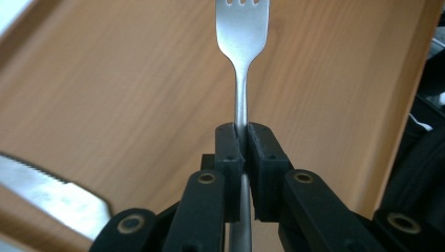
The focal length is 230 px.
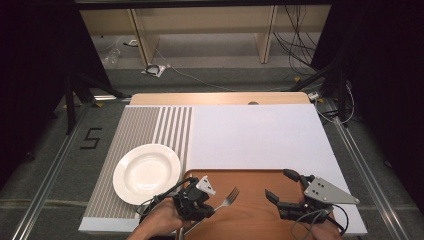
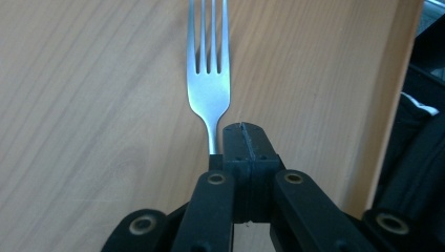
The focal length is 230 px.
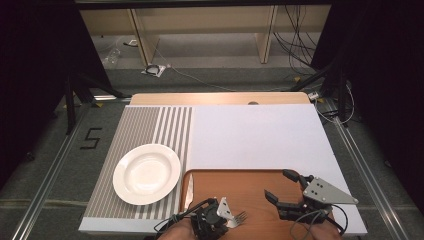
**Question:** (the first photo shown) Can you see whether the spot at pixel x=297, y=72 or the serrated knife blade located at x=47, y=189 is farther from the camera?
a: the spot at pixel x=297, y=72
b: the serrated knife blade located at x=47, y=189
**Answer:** a: the spot at pixel x=297, y=72

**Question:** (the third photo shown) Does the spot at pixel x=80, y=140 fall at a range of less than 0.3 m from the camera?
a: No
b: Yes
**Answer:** b: Yes

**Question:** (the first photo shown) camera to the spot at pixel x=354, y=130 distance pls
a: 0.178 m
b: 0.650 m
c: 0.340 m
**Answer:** a: 0.178 m

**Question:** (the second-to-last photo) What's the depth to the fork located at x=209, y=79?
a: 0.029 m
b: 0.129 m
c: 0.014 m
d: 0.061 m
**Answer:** b: 0.129 m

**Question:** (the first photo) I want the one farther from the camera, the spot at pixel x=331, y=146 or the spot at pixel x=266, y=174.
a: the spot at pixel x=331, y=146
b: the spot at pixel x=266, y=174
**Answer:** a: the spot at pixel x=331, y=146

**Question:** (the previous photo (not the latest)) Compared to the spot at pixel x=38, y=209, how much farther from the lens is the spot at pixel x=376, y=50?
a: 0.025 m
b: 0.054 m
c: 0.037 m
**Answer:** c: 0.037 m

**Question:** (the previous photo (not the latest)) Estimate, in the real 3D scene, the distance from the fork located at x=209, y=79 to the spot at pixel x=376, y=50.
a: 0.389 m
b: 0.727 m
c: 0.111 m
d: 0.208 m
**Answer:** c: 0.111 m

